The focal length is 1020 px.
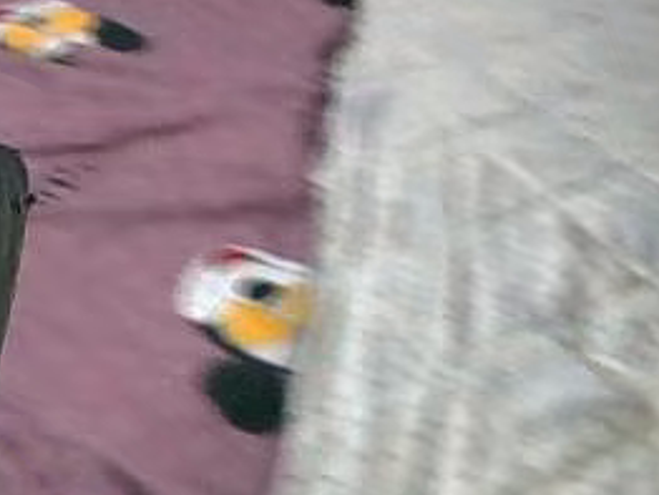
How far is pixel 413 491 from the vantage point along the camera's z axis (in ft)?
1.77

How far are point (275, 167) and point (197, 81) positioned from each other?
10.9 centimetres

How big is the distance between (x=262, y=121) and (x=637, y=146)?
1.008 feet

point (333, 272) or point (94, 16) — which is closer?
point (333, 272)

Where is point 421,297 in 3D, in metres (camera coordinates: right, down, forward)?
(0.056, 0.029, 0.644)

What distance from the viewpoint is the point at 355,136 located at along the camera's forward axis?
762 mm

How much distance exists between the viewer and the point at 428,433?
568 millimetres

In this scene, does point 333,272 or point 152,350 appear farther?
point 333,272

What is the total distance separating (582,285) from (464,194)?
0.10 metres

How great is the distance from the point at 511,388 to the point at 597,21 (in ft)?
1.63

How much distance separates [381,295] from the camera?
2.101 ft

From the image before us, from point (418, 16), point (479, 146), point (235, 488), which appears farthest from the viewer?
point (418, 16)

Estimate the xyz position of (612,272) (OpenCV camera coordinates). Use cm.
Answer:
(18.5, 1.5, 69.4)

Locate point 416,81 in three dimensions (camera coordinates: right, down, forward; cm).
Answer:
(7.1, -13.6, 83.5)

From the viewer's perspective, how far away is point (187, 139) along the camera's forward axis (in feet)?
2.23

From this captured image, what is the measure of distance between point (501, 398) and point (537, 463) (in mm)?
44

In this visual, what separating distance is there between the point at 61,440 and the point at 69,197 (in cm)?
19.1

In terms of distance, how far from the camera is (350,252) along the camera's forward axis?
666 mm

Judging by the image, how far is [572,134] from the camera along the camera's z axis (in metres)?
0.81

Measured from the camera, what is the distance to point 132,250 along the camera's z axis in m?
0.60

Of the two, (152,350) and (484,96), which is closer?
(152,350)

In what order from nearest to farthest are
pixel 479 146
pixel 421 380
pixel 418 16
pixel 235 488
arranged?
pixel 235 488, pixel 421 380, pixel 479 146, pixel 418 16

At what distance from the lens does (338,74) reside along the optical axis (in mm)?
825
